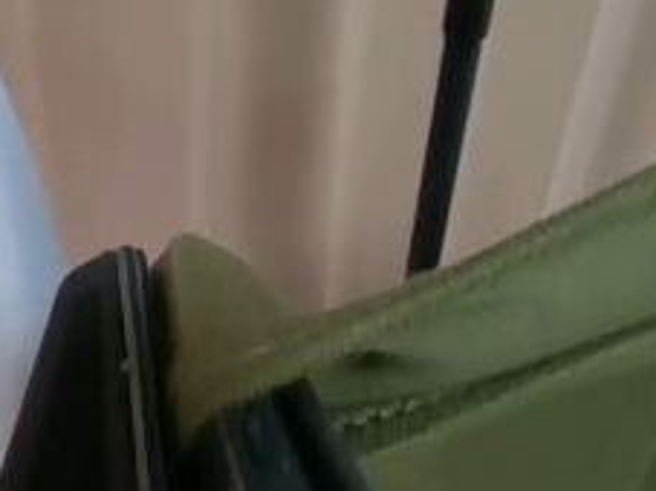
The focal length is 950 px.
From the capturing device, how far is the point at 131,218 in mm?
745

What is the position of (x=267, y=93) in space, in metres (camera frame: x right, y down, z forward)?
(-0.051, -0.121, 0.771)

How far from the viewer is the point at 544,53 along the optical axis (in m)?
0.955

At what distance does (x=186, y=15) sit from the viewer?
0.686 meters

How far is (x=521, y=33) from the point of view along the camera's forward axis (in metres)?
0.918

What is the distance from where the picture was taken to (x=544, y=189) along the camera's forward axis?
42.68 inches

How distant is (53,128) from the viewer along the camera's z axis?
2.155 feet

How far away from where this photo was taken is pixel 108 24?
0.646 m

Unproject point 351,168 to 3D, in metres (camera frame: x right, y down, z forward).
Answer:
(0.016, -0.068, 0.878)

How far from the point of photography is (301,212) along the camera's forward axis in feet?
2.851

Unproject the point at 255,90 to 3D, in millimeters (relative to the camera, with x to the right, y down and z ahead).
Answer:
(-59, -122, 761)

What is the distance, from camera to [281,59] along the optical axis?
2.503 ft
